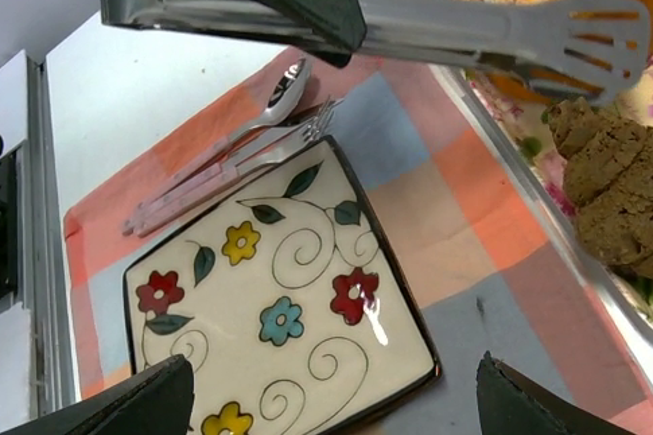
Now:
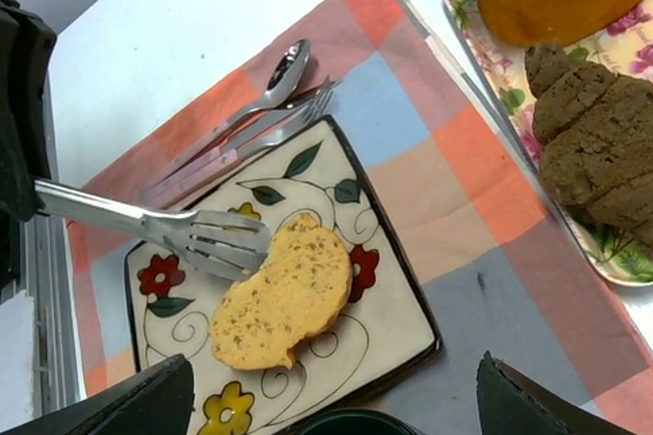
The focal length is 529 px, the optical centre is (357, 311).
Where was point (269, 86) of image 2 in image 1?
[270, 104]
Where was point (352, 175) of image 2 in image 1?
[352, 197]
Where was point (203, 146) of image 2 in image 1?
[204, 162]
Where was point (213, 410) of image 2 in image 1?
[211, 430]
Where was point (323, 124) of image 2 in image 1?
[324, 144]
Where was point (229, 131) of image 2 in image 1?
[229, 147]
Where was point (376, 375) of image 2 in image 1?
[375, 399]
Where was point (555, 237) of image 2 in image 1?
[555, 264]
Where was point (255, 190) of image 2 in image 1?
[255, 209]
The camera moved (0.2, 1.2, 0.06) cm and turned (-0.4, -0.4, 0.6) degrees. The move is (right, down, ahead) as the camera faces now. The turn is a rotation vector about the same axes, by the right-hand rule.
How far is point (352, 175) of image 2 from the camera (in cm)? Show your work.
Same point in image 1: (352, 197)
Lens distortion: small
With the camera's turn undone = (352, 197) rotated by (0.4, 0.4, -0.6) degrees = (354, 193)
Parallax in y = 193 - 175 = 18 px
Pixels from centre = 193 - 311 = -118 px
Depth = (focal length * move down - pixels from centre * move ahead) / parallax = (529 * 1.2 - (-118) * 0.06) / 18 = (634.8 - (-7.08)) / 18 = 641.88 / 18 = 35.7 cm
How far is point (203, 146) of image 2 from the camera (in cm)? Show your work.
Same point in image 1: (204, 162)
Lens distortion: small
With the camera's turn undone = (204, 162) rotated by (0.4, 0.4, -0.6) degrees = (206, 160)
Parallax in y = 160 - 146 = 14 px
Pixels from centre = 160 - 311 = -151 px
Depth = (focal length * move down - pixels from centre * move ahead) / parallax = (529 * 1.2 - (-151) * 0.06) / 14 = (634.8 - (-9.06)) / 14 = 643.86 / 14 = 46.0 cm
